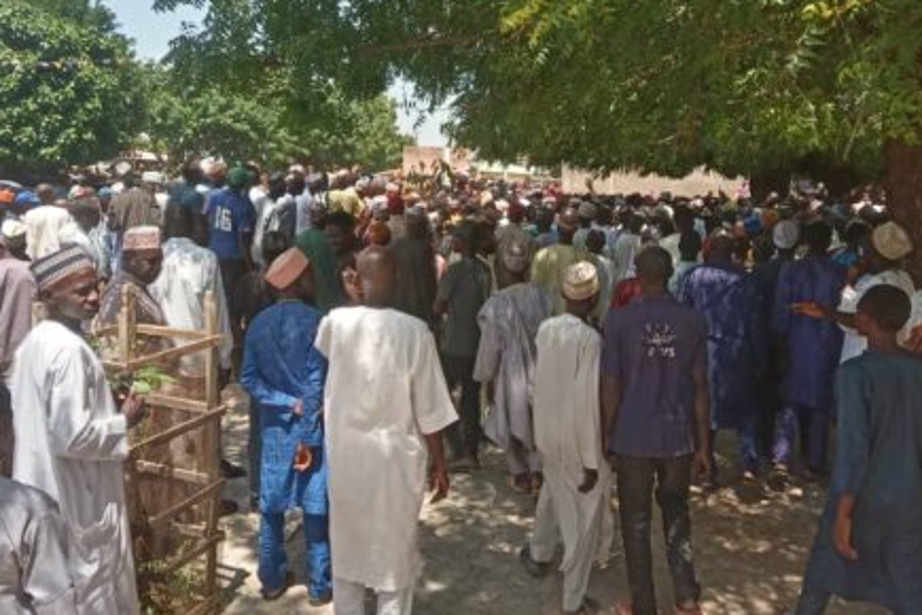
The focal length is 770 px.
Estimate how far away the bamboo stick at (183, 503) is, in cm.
373.8
